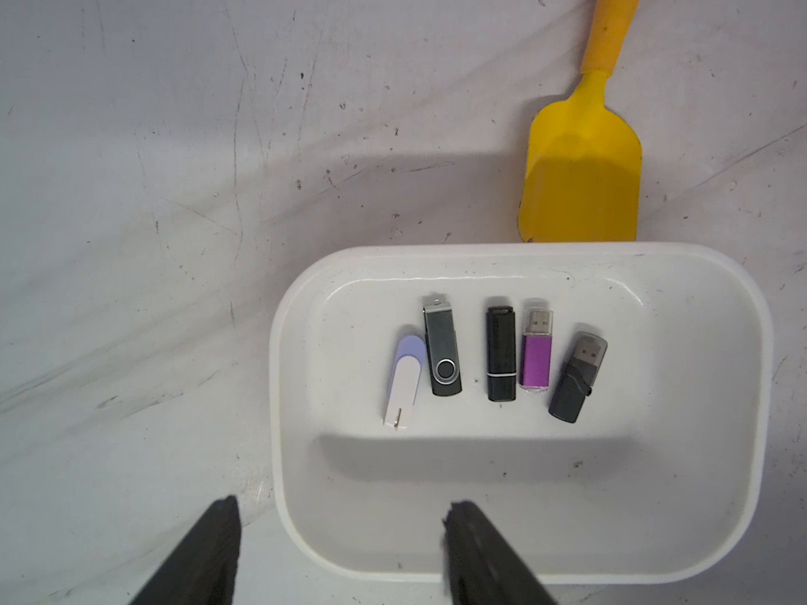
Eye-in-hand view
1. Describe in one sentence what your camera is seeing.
A white plastic tub holding five USB flash drives sits on a scuffed pale surface, with a yellow scoop or spade beside it and my dark gripper fingers at the bottom edge.
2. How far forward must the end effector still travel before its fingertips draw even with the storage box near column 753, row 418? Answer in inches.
Roughly 3.3 inches.
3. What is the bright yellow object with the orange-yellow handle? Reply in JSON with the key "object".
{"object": "toy shovel"}
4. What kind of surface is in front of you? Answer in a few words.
A scuffed, whitish-grey flat surface
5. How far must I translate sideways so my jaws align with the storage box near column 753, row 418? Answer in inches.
Right 8.0 inches.
